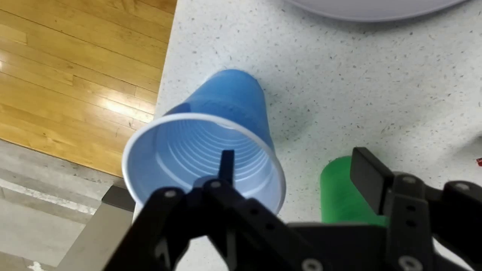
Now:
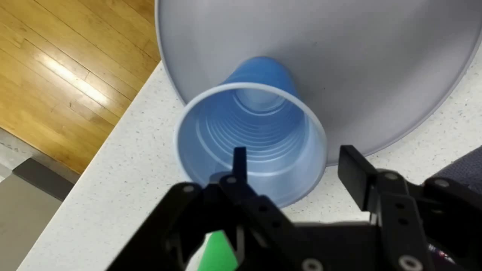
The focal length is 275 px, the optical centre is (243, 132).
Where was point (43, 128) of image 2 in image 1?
[114, 155]
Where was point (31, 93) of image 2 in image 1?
[94, 125]
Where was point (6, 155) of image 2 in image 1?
[93, 188]
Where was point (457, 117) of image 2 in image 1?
out of view
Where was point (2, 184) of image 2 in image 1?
[95, 215]
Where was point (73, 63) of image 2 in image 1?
[120, 83]
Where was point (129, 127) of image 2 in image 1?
[183, 48]
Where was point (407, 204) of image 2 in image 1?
on the gripper
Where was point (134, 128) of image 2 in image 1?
[190, 47]
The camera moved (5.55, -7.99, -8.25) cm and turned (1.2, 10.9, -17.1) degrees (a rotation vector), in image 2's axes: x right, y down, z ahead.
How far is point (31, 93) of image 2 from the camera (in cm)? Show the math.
In image 1: (94, 125)
Lens distortion: small
Without the rotation = (94, 125) rotated by (-1.2, -10.9, 17.1) degrees = (28, 72)
Disparity in y = 72 - 93 = -21 px
Pixels from centre = 72 - 132 = -60 px
Depth = (focal length × move down - pixels from centre × move ahead) / disparity = (275 × (-7.99) - (-60) × (-8.25)) / (-21) = (-2197.25 - 495) / (-21) = -2692.25 / (-21) = 128.2 cm
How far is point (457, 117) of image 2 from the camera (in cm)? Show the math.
In image 1: out of view, so can't triangulate
Estimated depth ≈ 27.0 cm
